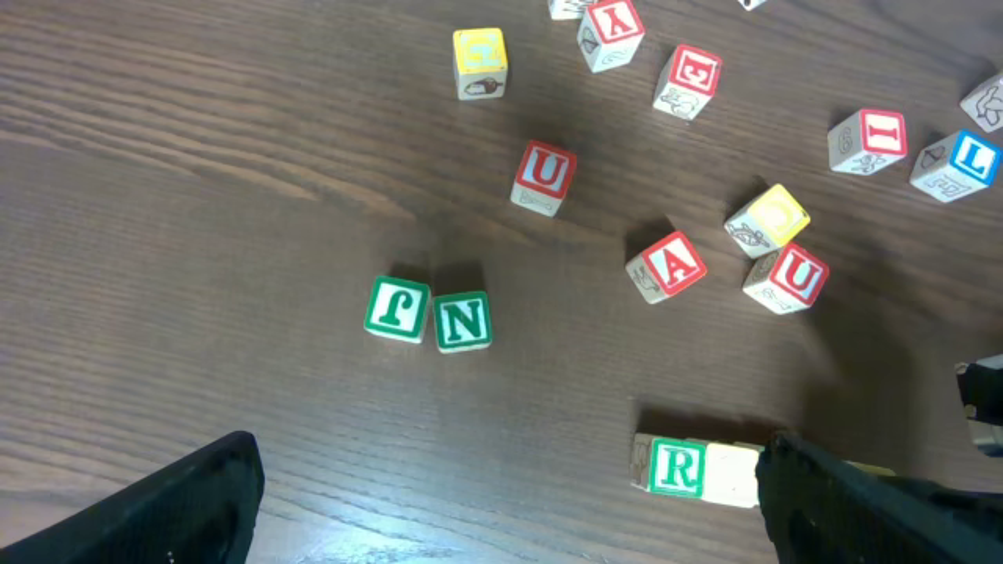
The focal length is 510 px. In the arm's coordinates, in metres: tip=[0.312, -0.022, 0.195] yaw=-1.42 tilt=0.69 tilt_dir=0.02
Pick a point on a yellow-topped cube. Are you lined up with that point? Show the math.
Yellow-topped cube: at (478, 54)
Where the gripper would land if lowered straight down: (462, 421)
Gap right in the picture ≈ 0.002 m
Gap up in the picture ≈ 0.215 m
Picture right, in the arm's axes = (cos(yaw), sin(yaw)) = (cos(-1.42), sin(-1.42)) = (0.150, -0.989)
Picture up, in the arm's axes = (-sin(yaw), cos(yaw)) = (0.989, 0.150)
Move = gap right · picture right + gap up · picture up = 0.002 · (0.150, -0.989) + 0.215 · (0.989, 0.150) = (0.213, 0.030) m
New position = tip + move = (0.312, -0.022) + (0.213, 0.030) = (0.525, 0.008) m
Distance to move = √(0.213² + 0.030²) = 0.215 m
Lined up (within 0.02 m)? 0.215 ≥ 0.02, so no
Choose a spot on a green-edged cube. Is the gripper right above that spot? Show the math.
Green-edged cube: at (666, 459)
Where the gripper would land if lowered straight down: (462, 421)
Gap right in the picture ≈ 0.106 m
Gap up in the picture ≈ -0.018 m
Picture right, in the arm's axes = (cos(yaw), sin(yaw)) = (cos(-1.42), sin(-1.42)) = (0.150, -0.989)
Picture up, in the arm's axes = (-sin(yaw), cos(yaw)) = (0.989, 0.150)
Move = gap right · picture right + gap up · picture up = 0.106 · (0.150, -0.989) + (-0.018) · (0.989, 0.150) = (-0.002, -0.108) m
New position = tip + move = (0.312, -0.022) + (-0.002, -0.108) = (0.310, -0.130) m
Distance to move = √((-0.002)² + (-0.108)²) = 0.108 m
Lined up (within 0.02 m)? 0.108 ≥ 0.02, so no
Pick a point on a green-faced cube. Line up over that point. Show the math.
Green-faced cube: at (398, 303)
Where the gripper would land if lowered straight down: (462, 421)
Gap right in the picture ≈ -0.037 m
Gap up in the picture ≈ 0.062 m
Picture right, in the arm's axes = (cos(yaw), sin(yaw)) = (cos(-1.42), sin(-1.42)) = (0.150, -0.989)
Picture up, in the arm's axes = (-sin(yaw), cos(yaw)) = (0.989, 0.150)
Move = gap right · picture right + gap up · picture up = -0.037 · (0.150, -0.989) + 0.062 · (0.989, 0.150) = (0.056, 0.046) m
New position = tip + move = (0.312, -0.022) + (0.056, 0.046) = (0.368, 0.024) m
Distance to move = √(0.056² + 0.046²) = 0.072 m
Lined up before the move (within 0.02 m)? 0.072 ≥ 0.02, so no
